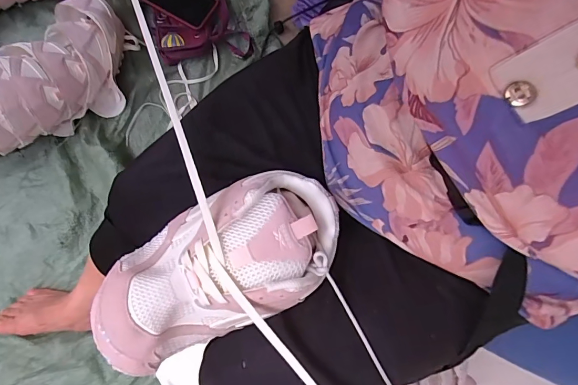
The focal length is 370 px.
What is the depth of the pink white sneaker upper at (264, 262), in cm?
35.7
